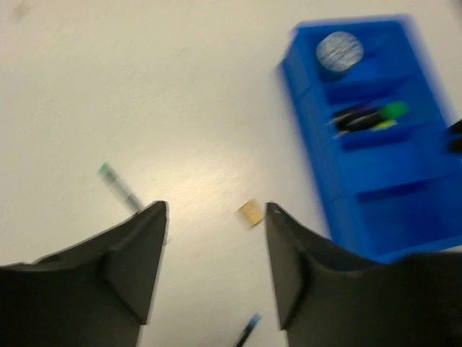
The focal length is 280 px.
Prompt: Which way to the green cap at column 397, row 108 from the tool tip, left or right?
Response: right

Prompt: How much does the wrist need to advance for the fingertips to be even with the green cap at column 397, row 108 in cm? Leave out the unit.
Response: 29.2

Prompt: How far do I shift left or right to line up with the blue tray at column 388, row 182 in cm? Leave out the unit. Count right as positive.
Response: 26.2

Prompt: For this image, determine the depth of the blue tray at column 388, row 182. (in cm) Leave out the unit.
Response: 44.5

